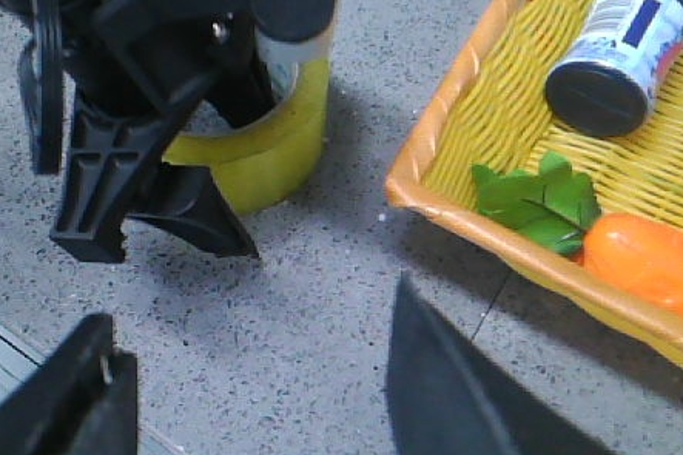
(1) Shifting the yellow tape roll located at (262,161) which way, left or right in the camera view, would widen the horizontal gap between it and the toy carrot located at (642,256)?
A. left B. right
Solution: A.
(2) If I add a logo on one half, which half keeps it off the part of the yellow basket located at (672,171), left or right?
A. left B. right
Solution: A.
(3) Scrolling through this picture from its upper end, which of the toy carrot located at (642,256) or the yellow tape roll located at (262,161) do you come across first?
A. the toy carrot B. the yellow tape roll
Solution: B.
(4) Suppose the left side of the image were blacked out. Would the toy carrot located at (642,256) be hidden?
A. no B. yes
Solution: A.
